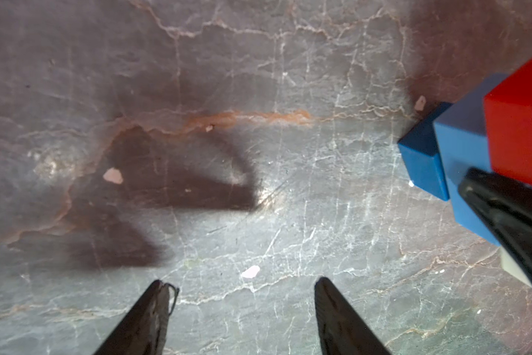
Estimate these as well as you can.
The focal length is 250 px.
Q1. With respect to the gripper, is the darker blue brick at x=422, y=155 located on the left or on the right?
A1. right

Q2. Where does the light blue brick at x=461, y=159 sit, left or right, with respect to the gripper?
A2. right

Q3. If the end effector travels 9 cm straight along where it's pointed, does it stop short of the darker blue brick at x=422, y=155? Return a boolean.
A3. false

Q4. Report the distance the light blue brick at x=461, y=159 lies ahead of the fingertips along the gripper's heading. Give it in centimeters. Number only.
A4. 2.5

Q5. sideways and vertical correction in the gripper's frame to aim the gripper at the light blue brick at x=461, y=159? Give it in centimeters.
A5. right: 8.8 / up: 4.0

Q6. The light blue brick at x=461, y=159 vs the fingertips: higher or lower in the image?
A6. higher

